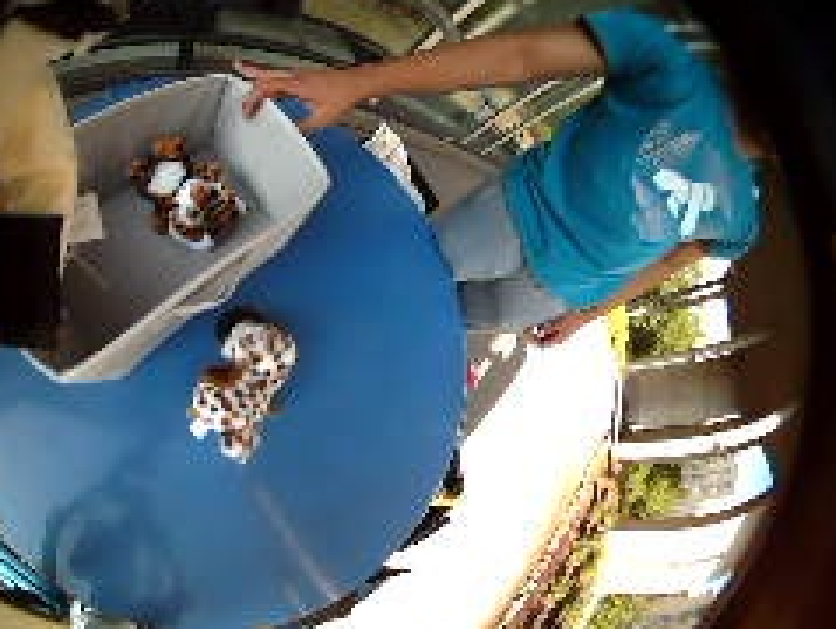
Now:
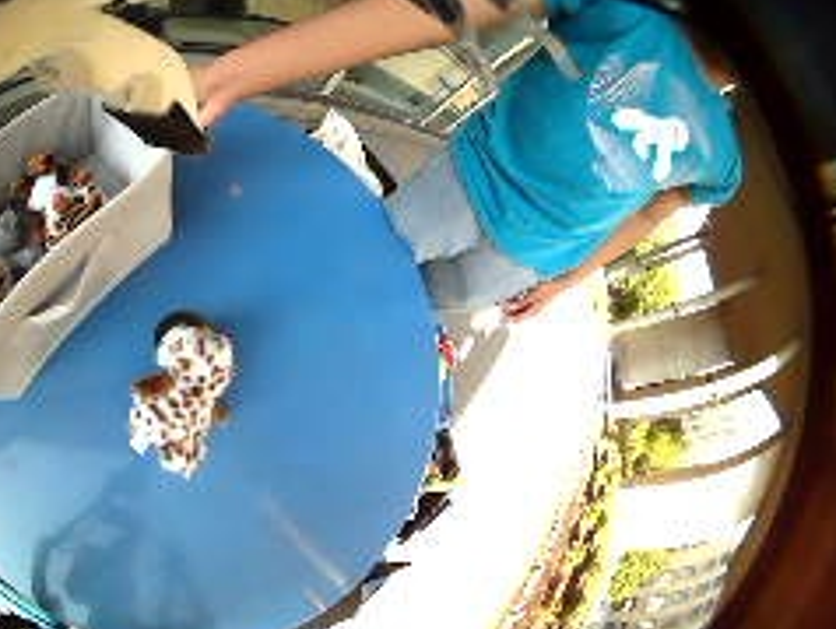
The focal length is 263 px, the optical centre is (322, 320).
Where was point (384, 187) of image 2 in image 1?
[427, 205]
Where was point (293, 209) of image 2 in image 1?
[351, 220]
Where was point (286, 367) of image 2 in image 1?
[334, 369]
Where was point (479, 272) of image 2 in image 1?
[513, 298]
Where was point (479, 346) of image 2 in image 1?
[496, 368]
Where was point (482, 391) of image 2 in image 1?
[494, 413]
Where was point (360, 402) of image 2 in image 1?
[394, 410]
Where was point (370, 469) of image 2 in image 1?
[395, 473]
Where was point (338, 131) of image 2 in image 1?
[387, 144]
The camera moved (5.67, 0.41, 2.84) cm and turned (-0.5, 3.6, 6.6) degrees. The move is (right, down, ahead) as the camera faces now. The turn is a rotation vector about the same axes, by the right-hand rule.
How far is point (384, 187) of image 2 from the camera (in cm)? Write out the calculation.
Same point in image 1: (427, 205)
Lens distortion: too large to triangulate
Estimated depth ≈ 97.7 cm
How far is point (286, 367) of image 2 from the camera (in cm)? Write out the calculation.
Same point in image 1: (334, 369)
Lens distortion: small
Corrected for the turn = (334, 369) rotated by (0.5, -3.6, -6.6) degrees = (323, 366)
Disparity in x = 323 − 286 = 37 px
Pixels from centre = 323 − 322 = 1 px
Depth = (focal length × move right − pixels from centre × move ahead) / disparity = (263 × 5.67 − 1 × 2.84) / 37 = (1491.21 − 2.84) / 37 = 1488.37 / 37 = 40.2 cm
